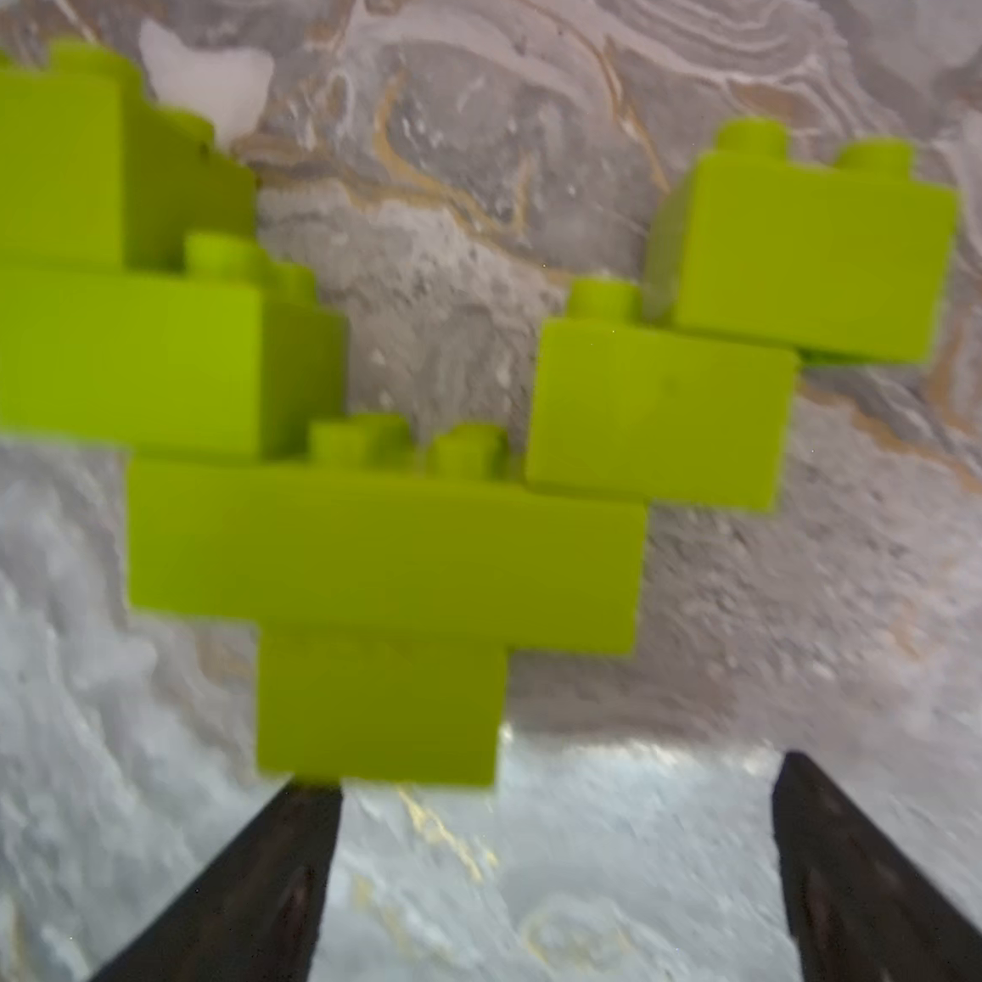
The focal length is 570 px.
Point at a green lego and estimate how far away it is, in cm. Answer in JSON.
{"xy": [659, 411], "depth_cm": 7.3}
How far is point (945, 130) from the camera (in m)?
0.096
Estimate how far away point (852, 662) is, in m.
0.110
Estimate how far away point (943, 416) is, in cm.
10.3
